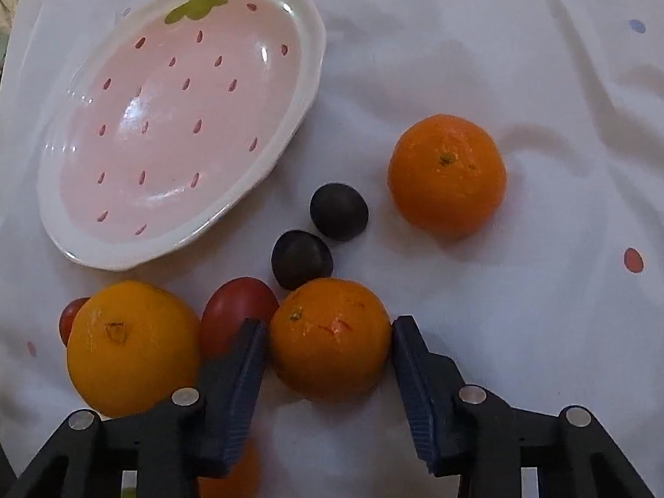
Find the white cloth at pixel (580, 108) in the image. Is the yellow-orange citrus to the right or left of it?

left

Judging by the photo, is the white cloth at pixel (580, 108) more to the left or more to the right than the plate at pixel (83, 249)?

right

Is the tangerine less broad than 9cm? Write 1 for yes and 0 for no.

1

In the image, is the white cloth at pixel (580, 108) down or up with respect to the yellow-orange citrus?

up

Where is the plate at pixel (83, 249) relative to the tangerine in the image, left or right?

left

